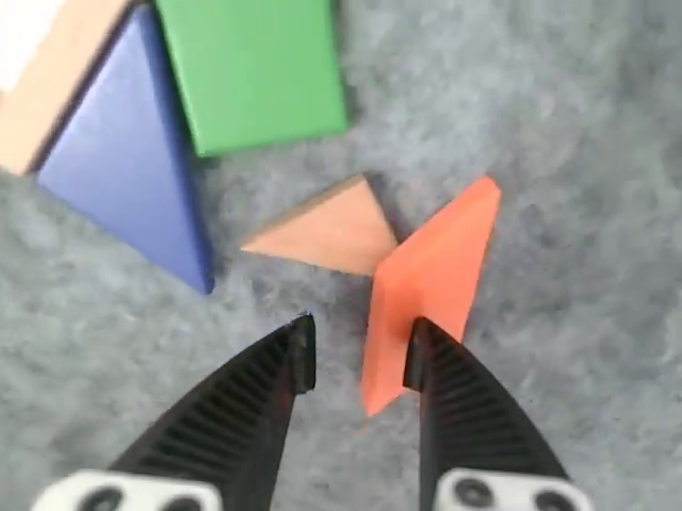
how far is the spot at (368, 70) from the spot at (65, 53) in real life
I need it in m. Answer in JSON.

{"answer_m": 0.064}

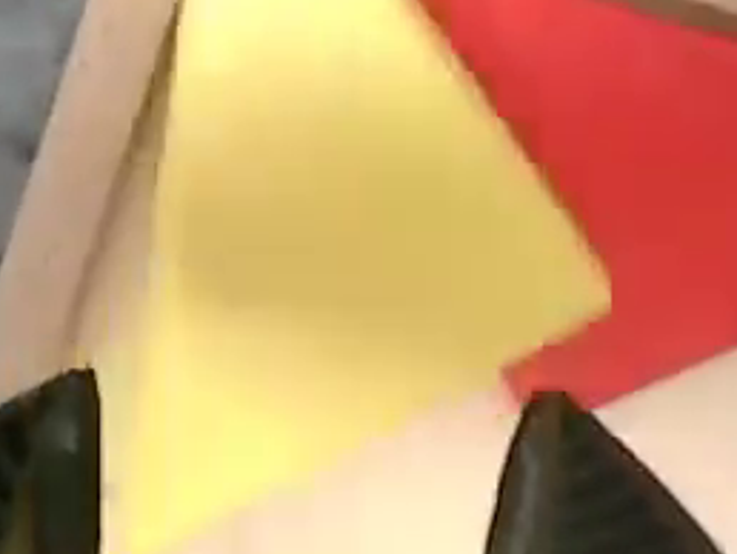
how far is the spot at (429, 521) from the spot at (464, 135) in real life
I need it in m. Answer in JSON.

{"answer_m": 0.053}

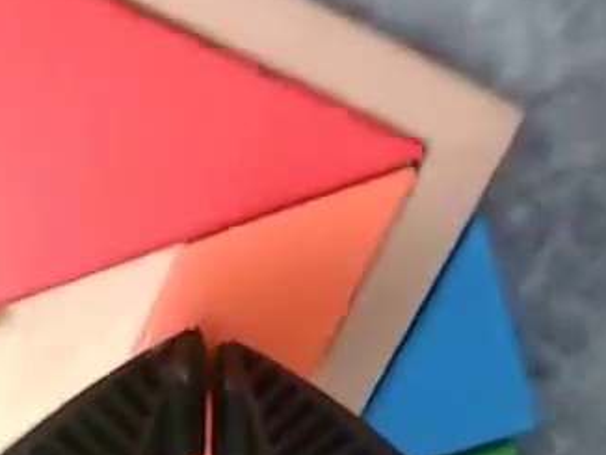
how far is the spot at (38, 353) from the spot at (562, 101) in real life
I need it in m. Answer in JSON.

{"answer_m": 0.086}

